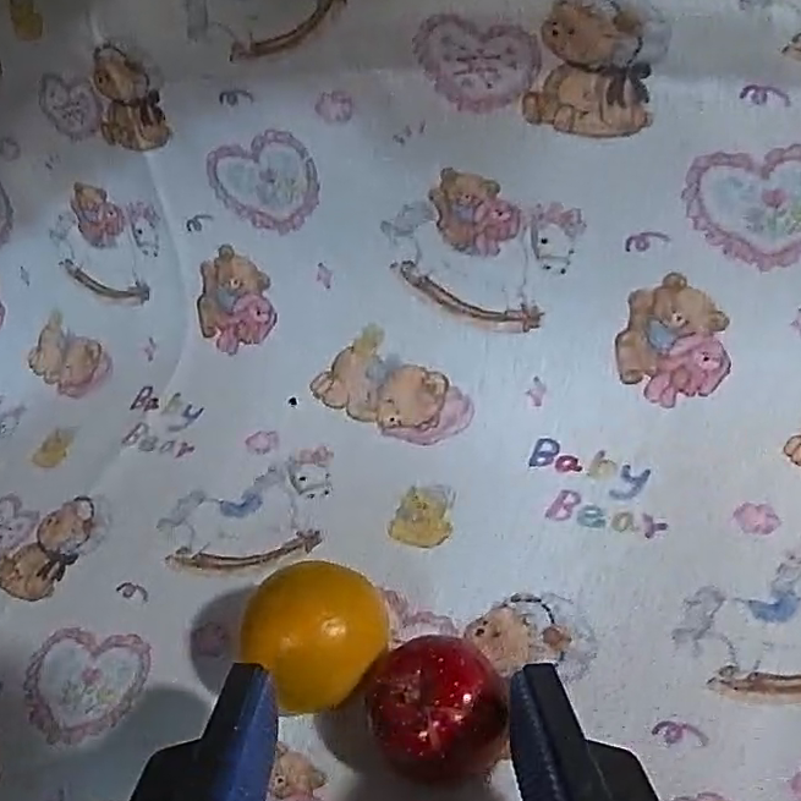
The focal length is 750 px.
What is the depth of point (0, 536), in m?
0.206
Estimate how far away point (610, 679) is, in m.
0.139
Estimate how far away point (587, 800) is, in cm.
8.4
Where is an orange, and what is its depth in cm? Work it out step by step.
Pixel: (314, 623)
Opposite edges: (271, 573), (356, 686)
Apparent span = √((356 − 271)² + (686 − 573)²) = 141 px
True span ≈ 2.7 cm
Depth = focal length × true span ÷ apparent span = 750 × 2.7 ÷ 141 = 14.4 cm
